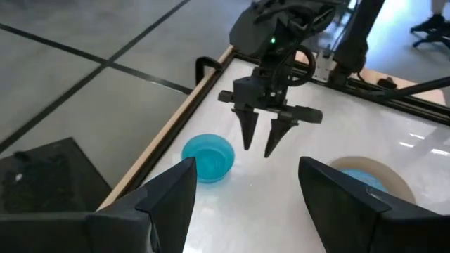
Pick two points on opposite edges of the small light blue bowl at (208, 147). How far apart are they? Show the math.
Physical span ≈ 11.2 cm
Edge pixels: (195, 136), (223, 176)
Span in the image = sqrt((223 - 195)^2 + (176 - 136)^2) = 49 px
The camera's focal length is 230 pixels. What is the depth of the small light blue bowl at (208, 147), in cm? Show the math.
Depth = focal length * physical span / span in the image = 230 * 11.2 / 49 = 52.6 cm
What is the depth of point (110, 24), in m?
2.495
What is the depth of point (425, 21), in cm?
295.7
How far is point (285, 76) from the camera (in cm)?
34.5
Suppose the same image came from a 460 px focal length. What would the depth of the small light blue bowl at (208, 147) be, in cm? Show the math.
Depth = focal length * physical span / span in the image = 460 * 11.2 / 49 = 105.1 cm
